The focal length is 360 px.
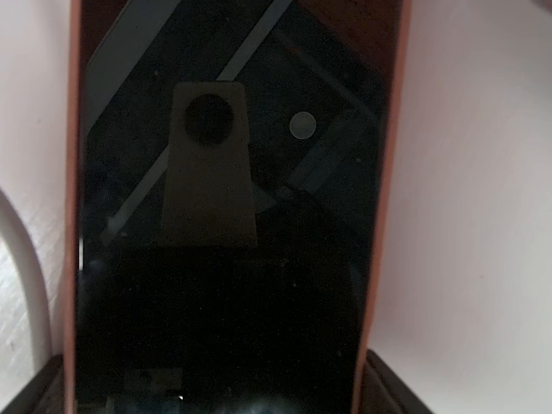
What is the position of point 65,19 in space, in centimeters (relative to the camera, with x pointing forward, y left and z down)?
(7.3, 5.0, -4.1)

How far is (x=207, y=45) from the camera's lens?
76 mm

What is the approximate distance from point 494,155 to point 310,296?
6.0 centimetres

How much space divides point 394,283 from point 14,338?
103 millimetres

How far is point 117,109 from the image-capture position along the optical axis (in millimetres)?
75

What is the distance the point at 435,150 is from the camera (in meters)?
0.101

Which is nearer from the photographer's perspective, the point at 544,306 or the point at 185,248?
the point at 185,248

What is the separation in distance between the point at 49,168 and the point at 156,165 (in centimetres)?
2.9

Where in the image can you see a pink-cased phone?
[235,183]

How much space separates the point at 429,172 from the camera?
102 millimetres

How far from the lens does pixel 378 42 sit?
0.084 metres

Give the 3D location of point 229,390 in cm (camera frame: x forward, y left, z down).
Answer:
(9.0, 1.2, 4.1)

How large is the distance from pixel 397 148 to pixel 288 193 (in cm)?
3.3

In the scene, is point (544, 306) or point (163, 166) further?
point (544, 306)

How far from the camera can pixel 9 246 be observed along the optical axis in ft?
0.271

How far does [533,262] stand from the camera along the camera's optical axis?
11.5cm

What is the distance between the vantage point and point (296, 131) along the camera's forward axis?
84 mm
